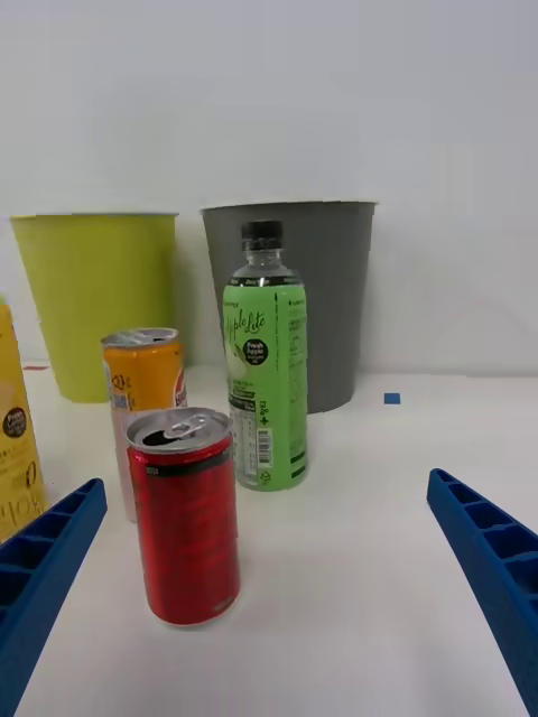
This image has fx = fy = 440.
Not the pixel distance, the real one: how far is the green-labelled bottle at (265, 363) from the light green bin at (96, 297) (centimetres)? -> Around 28.5 centimetres.
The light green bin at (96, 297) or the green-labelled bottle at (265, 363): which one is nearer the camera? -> I'd say the green-labelled bottle.
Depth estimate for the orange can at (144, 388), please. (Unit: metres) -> Roughly 0.283 metres from the viewpoint.
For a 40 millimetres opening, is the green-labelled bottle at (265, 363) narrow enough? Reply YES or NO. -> NO.
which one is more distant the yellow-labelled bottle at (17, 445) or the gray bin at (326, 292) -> The gray bin.
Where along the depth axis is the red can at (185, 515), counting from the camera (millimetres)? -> 207 millimetres or so.
